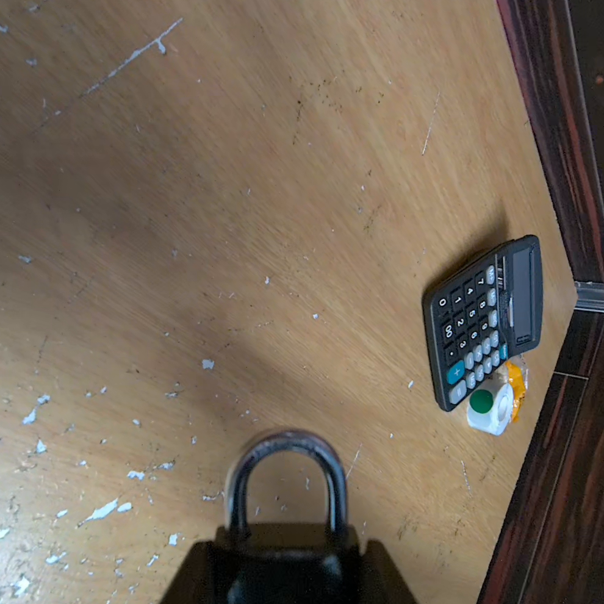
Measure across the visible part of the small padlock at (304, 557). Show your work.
Actual size ≈ 3.0 cm
Edge pixels: (211, 557), (360, 557)
Apparent size = 360 - 211 = 149 px
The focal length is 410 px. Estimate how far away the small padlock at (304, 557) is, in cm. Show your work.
Depth = focal length · actual size / apparent size = 410 · 3.0 / 149 = 8.3 cm
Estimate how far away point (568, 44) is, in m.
0.39
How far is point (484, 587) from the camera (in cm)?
60.1
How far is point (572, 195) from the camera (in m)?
0.54
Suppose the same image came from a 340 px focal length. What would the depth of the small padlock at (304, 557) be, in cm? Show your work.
Depth = focal length · actual size / apparent size = 340 · 3.0 / 149 = 6.8 cm
